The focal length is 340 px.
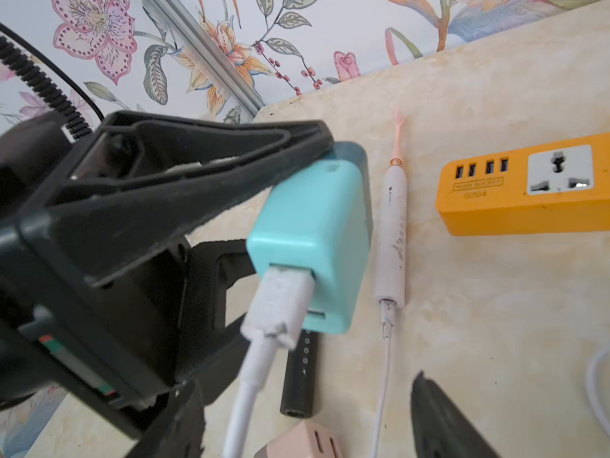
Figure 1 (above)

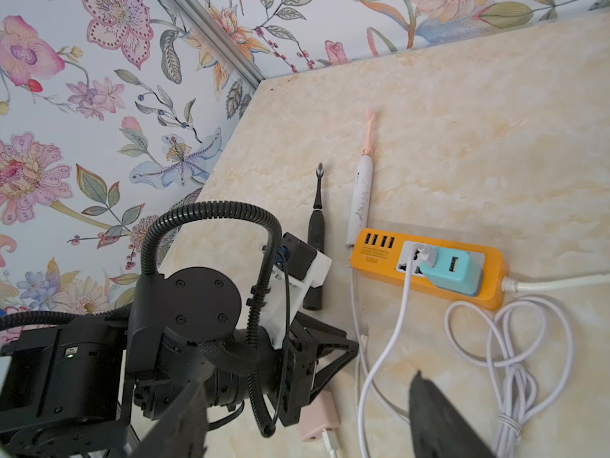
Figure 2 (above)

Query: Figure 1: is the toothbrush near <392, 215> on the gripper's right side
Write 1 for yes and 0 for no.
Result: 1
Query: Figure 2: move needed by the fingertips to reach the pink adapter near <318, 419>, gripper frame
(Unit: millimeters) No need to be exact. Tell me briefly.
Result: 8 millimeters right, 250 millimeters down and 163 millimeters forward, gripper frame.
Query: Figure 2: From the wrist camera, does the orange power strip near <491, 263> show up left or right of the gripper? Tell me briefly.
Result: It's right for the orange power strip near <491, 263>.
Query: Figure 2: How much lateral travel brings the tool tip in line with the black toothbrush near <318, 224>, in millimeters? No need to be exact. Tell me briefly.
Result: Roughly 9 millimeters right.
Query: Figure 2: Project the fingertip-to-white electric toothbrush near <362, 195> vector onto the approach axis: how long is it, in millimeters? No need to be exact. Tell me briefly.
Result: Roughly 351 millimeters.
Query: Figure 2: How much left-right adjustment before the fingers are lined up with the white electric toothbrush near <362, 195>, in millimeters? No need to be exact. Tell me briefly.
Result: It's 67 millimeters right.
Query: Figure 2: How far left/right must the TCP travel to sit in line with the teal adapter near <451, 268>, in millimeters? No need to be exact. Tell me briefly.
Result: Best guess: 119 millimeters right.
